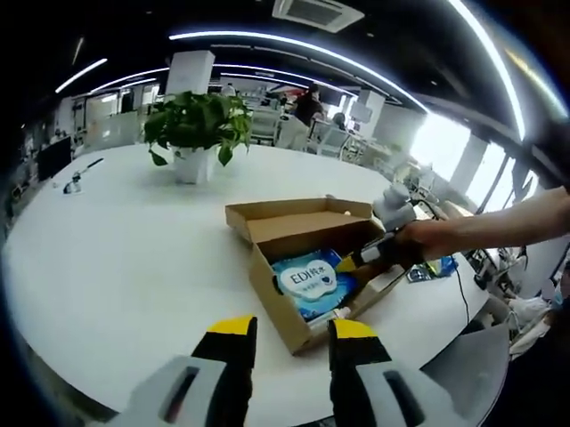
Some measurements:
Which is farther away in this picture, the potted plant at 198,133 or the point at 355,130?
point at 355,130
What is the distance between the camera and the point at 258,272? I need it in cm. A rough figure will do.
27
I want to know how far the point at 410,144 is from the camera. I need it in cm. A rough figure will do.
394
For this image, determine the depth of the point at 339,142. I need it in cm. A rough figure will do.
240
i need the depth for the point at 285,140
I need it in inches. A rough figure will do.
108
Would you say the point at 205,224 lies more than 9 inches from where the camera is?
yes
